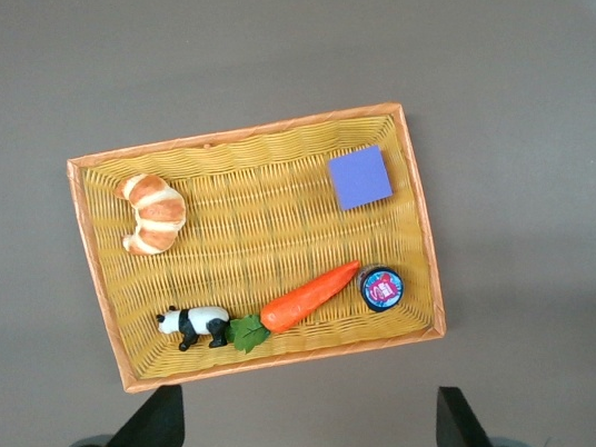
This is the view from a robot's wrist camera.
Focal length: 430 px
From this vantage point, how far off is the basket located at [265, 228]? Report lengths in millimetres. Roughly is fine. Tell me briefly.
About 560 mm.
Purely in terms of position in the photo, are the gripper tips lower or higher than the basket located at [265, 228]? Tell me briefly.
In the photo, the gripper tips appear lower than the basket located at [265, 228].
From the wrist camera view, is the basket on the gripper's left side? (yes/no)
Yes
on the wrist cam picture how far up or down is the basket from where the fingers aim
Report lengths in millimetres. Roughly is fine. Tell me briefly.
A correction of 54 mm up.
